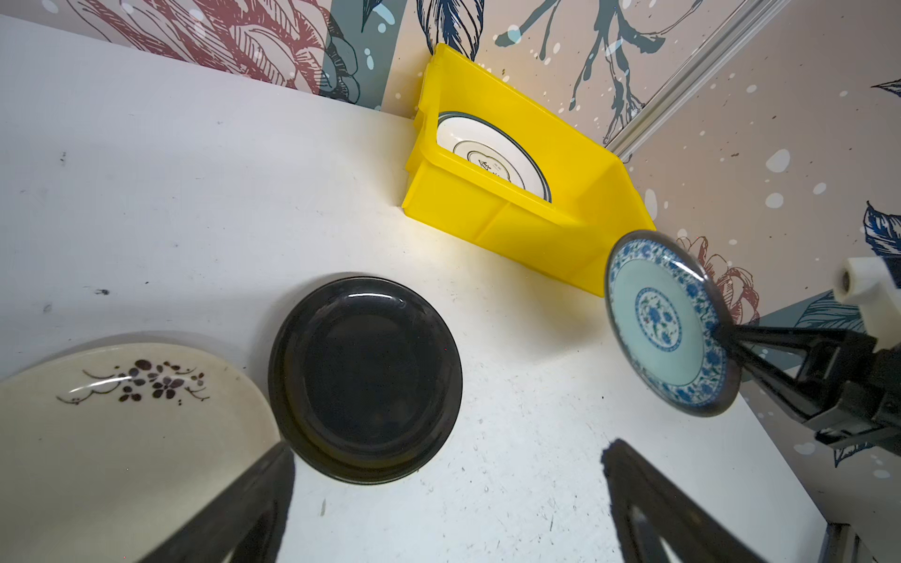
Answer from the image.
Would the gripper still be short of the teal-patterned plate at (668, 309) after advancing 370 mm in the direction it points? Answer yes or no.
No.
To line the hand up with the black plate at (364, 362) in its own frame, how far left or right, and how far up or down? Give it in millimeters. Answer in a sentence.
The alignment correction needed for the black plate at (364, 362) in the gripper's frame is 67 mm left and 89 mm down.
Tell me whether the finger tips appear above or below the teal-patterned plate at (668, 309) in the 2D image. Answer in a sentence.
The finger tips appear below the teal-patterned plate at (668, 309) in the 2D image.
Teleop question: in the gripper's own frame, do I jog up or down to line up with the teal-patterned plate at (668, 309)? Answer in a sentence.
In the gripper's frame, the vertical direction toward the teal-patterned plate at (668, 309) is down.
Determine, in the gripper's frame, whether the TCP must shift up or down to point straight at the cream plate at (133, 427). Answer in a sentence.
In the gripper frame, pointing straight at the cream plate at (133, 427) requires the gripper to move down.
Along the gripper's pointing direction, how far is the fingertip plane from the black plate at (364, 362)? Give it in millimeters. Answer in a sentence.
The approach depth from the fingertips to the black plate at (364, 362) is about 142 mm.
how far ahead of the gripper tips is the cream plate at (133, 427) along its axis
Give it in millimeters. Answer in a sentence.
Only counting the approach direction, the cream plate at (133, 427) is forward of the fingertip plane by 65 mm.
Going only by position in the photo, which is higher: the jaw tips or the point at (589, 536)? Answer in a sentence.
The jaw tips are higher in the photo.
